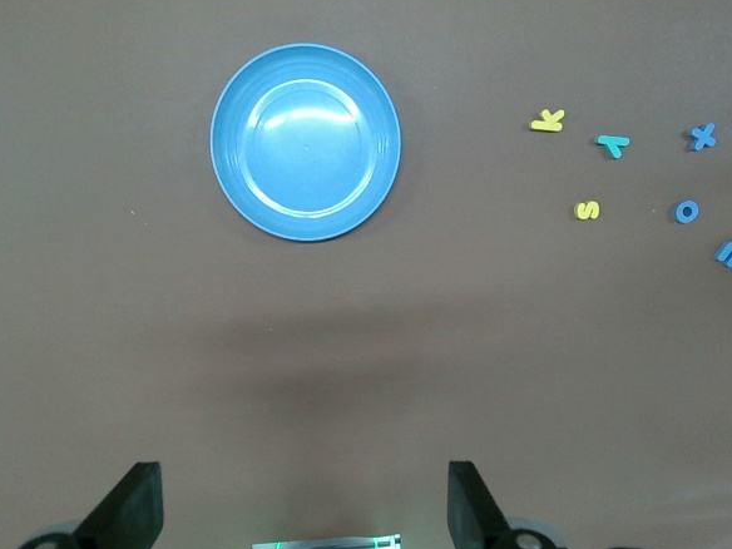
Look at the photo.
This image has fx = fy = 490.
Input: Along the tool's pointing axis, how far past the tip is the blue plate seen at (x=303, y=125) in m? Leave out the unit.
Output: 0.367
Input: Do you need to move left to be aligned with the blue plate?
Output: Yes
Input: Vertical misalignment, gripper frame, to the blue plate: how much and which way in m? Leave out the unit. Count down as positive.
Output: -0.203
